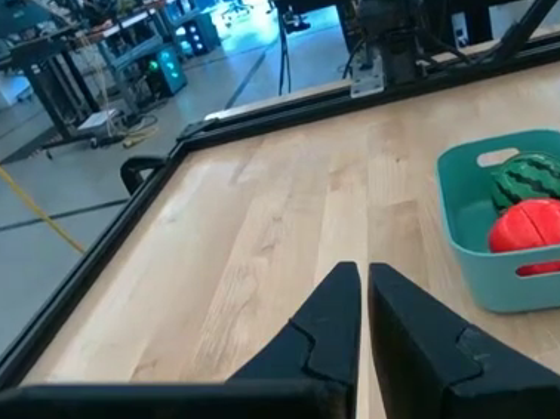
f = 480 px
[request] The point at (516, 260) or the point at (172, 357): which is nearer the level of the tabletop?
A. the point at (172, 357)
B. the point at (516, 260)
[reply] A. the point at (172, 357)
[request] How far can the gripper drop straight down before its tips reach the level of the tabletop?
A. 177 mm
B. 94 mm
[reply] A. 177 mm
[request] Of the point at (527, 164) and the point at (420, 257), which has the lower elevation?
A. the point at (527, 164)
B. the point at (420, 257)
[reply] B. the point at (420, 257)
